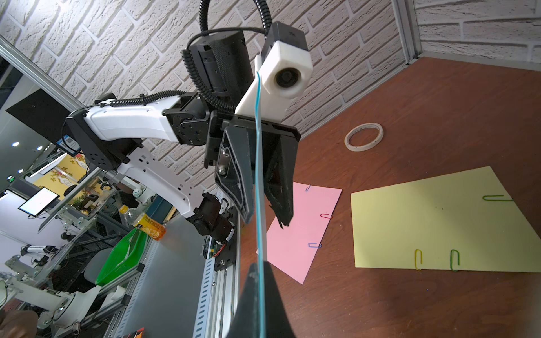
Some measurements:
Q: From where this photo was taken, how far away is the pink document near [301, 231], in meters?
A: 0.434 m.
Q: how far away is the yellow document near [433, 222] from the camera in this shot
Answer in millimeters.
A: 296 mm.
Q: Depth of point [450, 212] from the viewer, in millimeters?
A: 290 mm.
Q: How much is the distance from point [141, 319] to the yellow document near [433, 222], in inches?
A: 31.2 in.
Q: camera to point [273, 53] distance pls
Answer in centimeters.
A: 15.8 cm.
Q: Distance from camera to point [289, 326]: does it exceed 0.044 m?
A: Yes.
